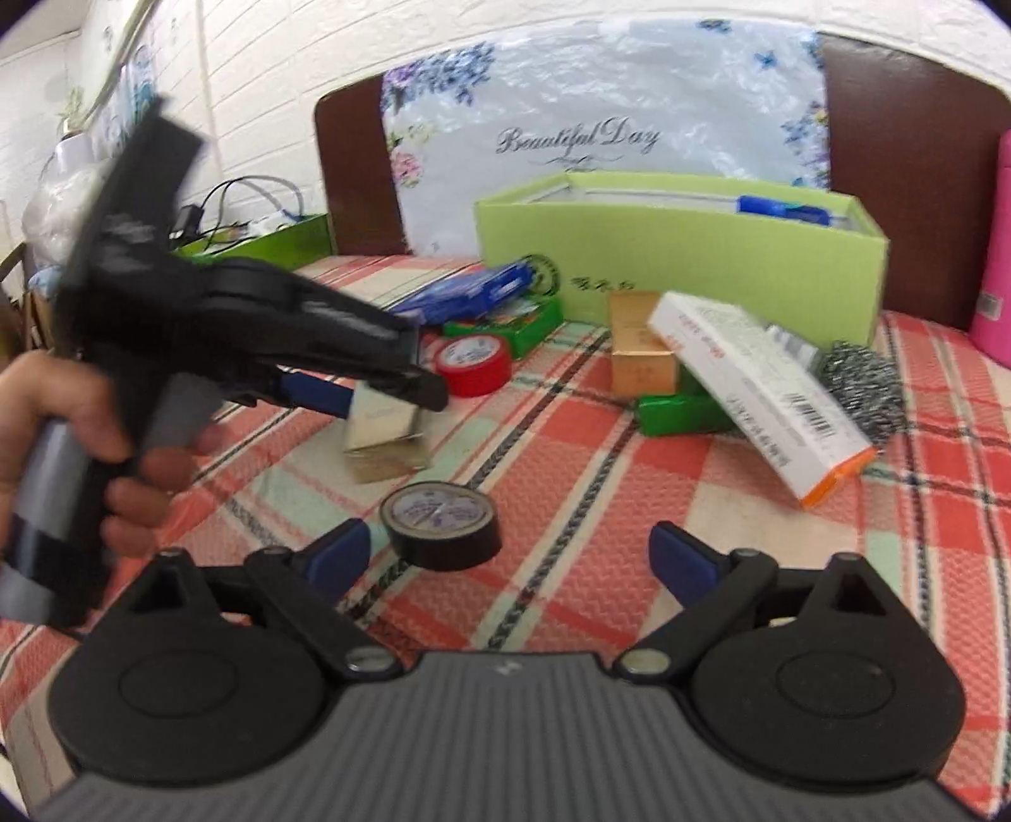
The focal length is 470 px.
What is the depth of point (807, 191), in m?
0.305
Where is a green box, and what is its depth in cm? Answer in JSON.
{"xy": [683, 411], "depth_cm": 21.4}
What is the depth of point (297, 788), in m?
0.032
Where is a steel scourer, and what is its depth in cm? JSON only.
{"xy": [866, 392], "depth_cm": 18.0}
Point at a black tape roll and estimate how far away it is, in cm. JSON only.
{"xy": [443, 522], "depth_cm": 16.2}
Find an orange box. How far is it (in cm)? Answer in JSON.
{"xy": [639, 355], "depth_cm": 20.7}
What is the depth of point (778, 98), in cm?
28.0
